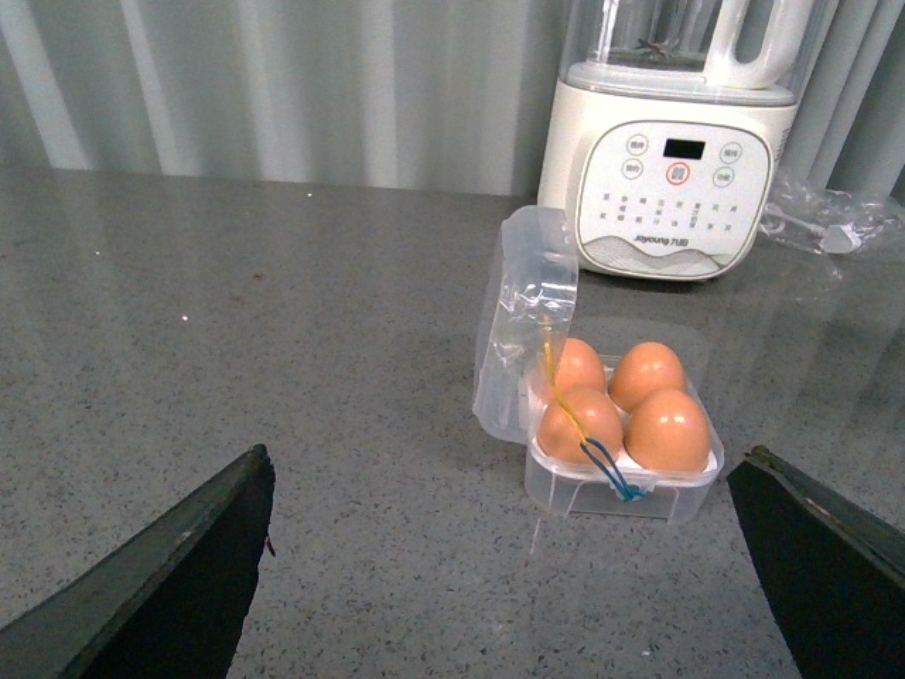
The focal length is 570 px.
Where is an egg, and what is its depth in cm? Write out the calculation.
Position in the image: (668, 429)
Edge pixels: (668, 388), (668, 471)
Apparent size = 471 - 388 = 83 px
True size ≈ 4.2 cm
Depth = focal length × true size / apparent size = 570 × 4.2 / 83 = 28.8 cm
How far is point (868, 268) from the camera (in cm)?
60.8
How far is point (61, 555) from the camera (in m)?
0.262
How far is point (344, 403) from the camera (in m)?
0.365
